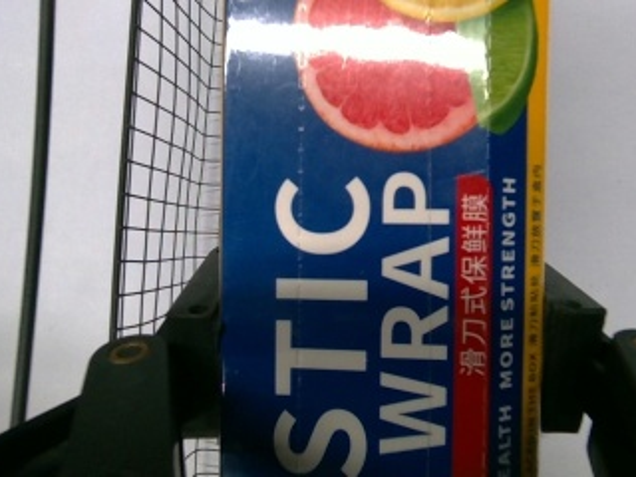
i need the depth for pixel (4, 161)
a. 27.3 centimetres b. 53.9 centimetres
a.
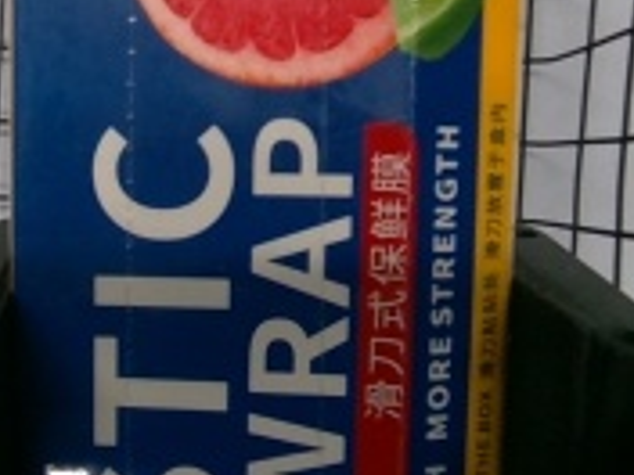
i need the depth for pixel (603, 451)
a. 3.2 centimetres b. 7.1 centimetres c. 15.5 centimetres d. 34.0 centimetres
b.
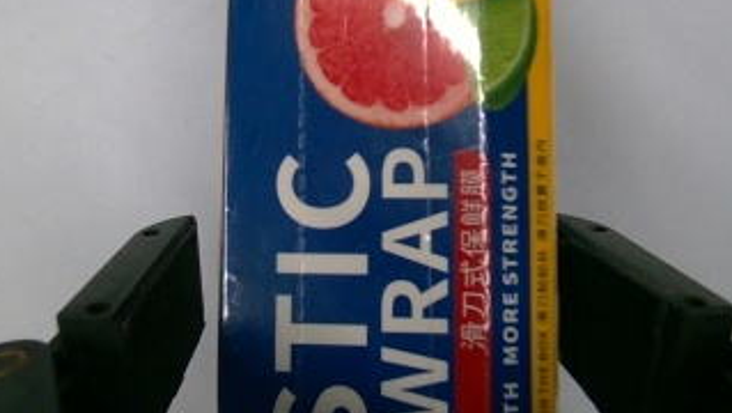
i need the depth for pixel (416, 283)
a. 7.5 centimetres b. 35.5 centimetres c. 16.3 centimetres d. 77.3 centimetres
a.
